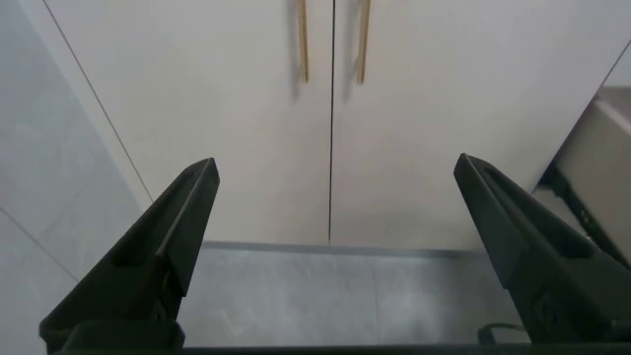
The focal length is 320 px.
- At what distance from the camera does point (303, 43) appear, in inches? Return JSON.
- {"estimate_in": 15.7}
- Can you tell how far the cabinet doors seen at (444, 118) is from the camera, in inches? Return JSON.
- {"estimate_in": 19.9}
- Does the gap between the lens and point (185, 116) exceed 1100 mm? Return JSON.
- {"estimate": false}
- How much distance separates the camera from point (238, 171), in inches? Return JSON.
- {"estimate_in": 23.5}
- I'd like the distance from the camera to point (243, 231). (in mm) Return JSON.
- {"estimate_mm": 727}
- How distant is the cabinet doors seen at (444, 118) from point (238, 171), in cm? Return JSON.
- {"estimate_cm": 36.8}
